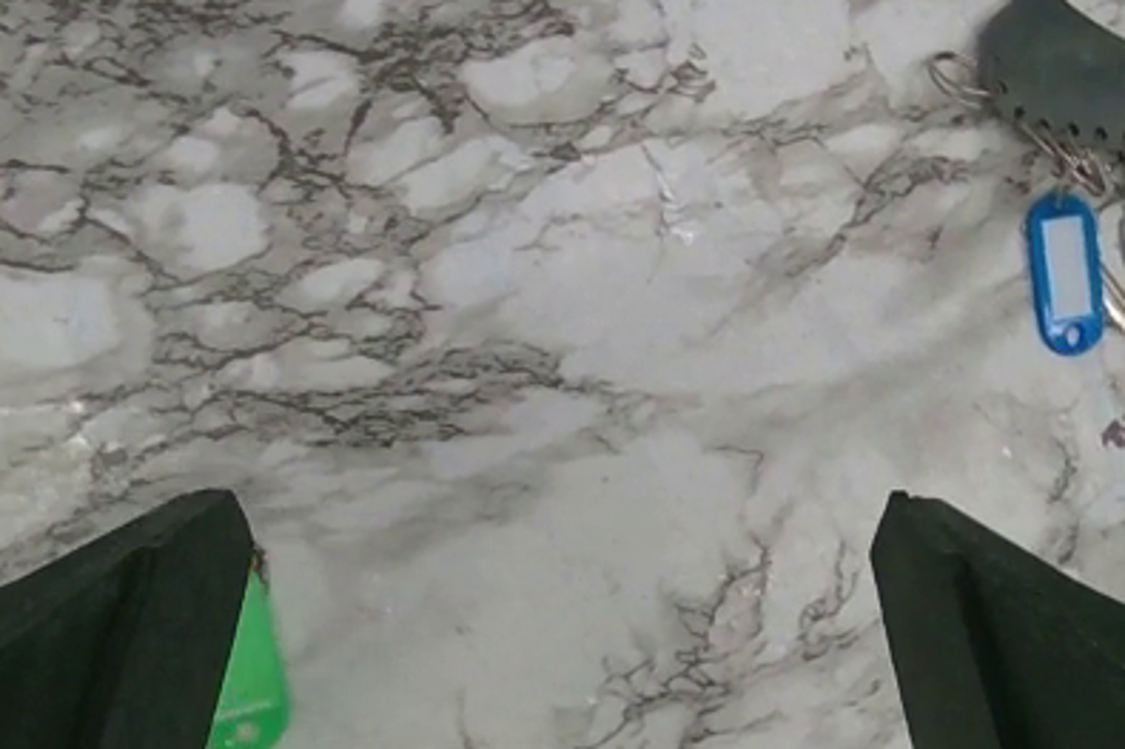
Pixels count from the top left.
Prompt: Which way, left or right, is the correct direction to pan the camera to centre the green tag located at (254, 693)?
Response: Left.

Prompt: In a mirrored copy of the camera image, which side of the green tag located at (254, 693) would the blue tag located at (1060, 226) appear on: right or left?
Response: Left.

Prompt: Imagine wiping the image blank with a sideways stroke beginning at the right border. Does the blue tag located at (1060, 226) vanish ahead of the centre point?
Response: Yes.

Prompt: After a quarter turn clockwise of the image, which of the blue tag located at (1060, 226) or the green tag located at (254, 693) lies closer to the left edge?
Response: The green tag.

